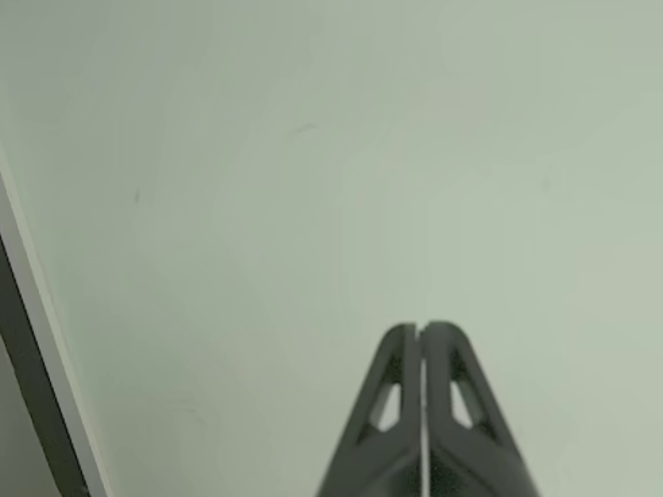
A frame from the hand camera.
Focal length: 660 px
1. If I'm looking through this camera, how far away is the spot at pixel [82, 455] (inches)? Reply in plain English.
Along the camera's viewing axis, the spot at pixel [82, 455] is 34.1 inches out.
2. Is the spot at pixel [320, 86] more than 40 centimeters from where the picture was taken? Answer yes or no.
yes
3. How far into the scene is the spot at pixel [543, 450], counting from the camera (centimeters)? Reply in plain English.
Along the camera's viewing axis, the spot at pixel [543, 450] is 77.7 centimeters out.
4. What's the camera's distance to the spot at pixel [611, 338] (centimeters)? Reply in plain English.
Relative to the camera, the spot at pixel [611, 338] sits at a depth of 69.7 centimeters.
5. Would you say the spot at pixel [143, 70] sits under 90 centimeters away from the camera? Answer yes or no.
yes
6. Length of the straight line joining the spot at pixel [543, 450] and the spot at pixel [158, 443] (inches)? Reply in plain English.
Straight-line distance, the spot at pixel [543, 450] to the spot at pixel [158, 443]: 19.4 inches.
